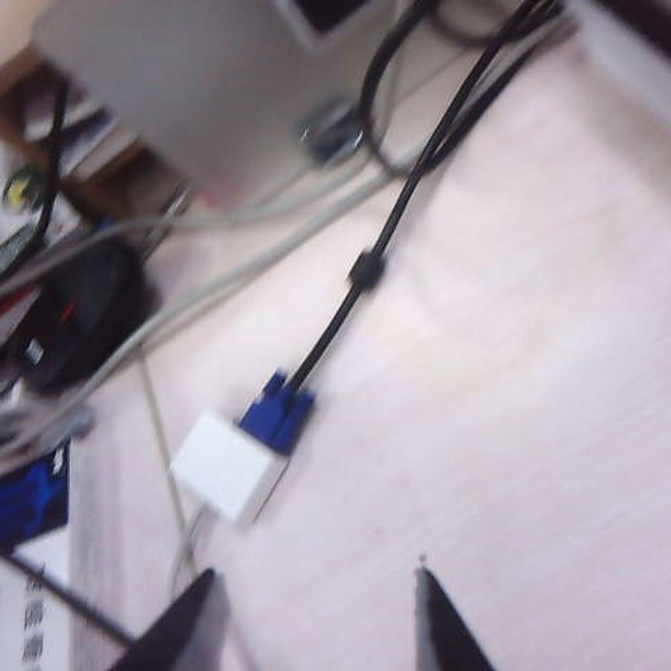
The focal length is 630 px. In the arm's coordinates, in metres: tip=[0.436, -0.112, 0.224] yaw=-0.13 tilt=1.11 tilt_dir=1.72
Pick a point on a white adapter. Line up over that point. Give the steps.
White adapter: at (228, 466)
Spot straight below the gripper: (586, 668)
Error right in the image ≈ -0.161 m
Error up in the image ≈ 0.091 m
Image right, in the arm's axes = (cos(yaw), sin(yaw)) = (cos(-0.13), sin(-0.13)) = (0.992, -0.130)
Image up, in the arm's axes = (-sin(yaw), cos(yaw)) = (0.130, 0.992)
Move = error right × image right + error up × image up = -0.161 × (0.992, -0.130) + 0.091 × (0.130, 0.992) = (-0.148, 0.111) m
New position = tip + move = (0.436, -0.112) + (-0.148, 0.111) = (0.288, -0.001) m
Length of the move = √((-0.148)² + 0.111²) = 0.185 m
Lined up already (within 0.02 m)? 0.185 ≥ 0.02, so no
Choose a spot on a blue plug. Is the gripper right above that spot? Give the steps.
Blue plug: at (280, 414)
Spot straight below the gripper: (586, 668)
Error right in the image ≈ -0.132 m
Error up in the image ≈ 0.114 m
Image right, in the arm's axes = (cos(yaw), sin(yaw)) = (cos(-0.13), sin(-0.13)) = (0.992, -0.130)
Image up, in the arm's axes = (-sin(yaw), cos(yaw)) = (0.130, 0.992)
Move = error right × image right + error up × image up = -0.132 × (0.992, -0.130) + 0.114 × (0.130, 0.992) = (-0.116, 0.130) m
New position = tip + move = (0.436, -0.112) + (-0.116, 0.130) = (0.320, 0.018) m
Length of the move = √((-0.116)² + 0.130²) = 0.174 m
Lined up (within 0.02 m)? 0.174 ≥ 0.02, so no
